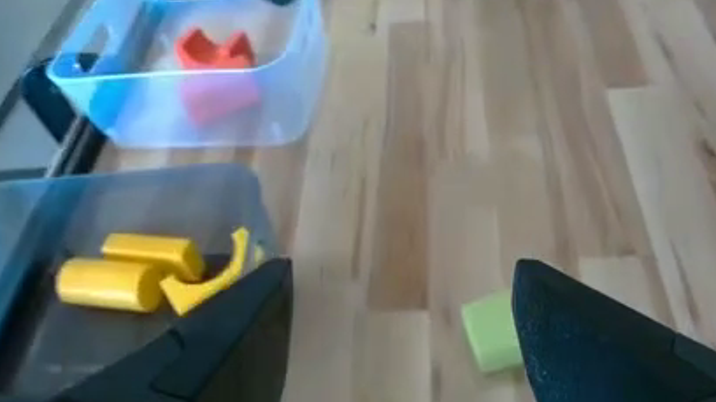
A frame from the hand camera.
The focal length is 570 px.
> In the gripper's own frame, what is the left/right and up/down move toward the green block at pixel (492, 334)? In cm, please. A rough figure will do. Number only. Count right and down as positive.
6, 11
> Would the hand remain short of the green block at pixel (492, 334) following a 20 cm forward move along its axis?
no
